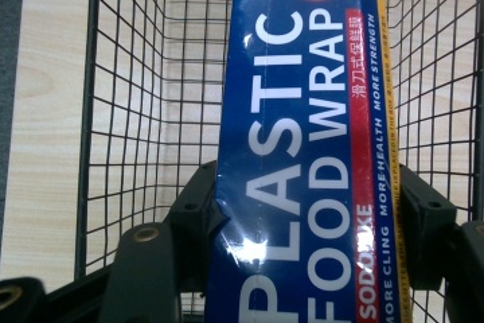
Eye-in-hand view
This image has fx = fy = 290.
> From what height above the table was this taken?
roughly 18.6 cm
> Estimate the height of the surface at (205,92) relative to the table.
roughly 0.0 cm
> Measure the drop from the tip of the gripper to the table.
roughly 7.2 cm
